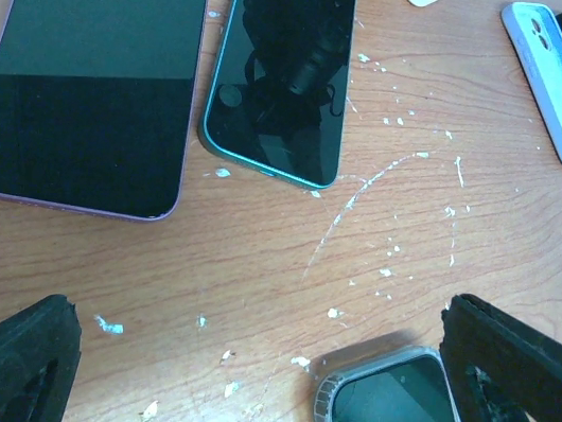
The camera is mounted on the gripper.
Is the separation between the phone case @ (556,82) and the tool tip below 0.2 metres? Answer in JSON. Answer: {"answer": false}
